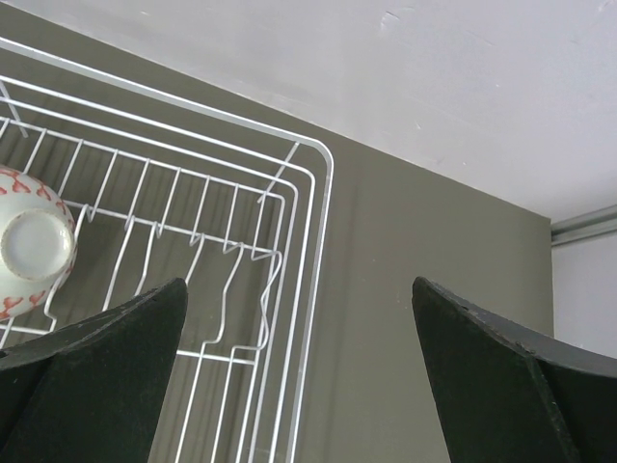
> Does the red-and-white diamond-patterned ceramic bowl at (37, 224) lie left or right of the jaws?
left
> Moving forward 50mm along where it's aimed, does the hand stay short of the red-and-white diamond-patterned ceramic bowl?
yes
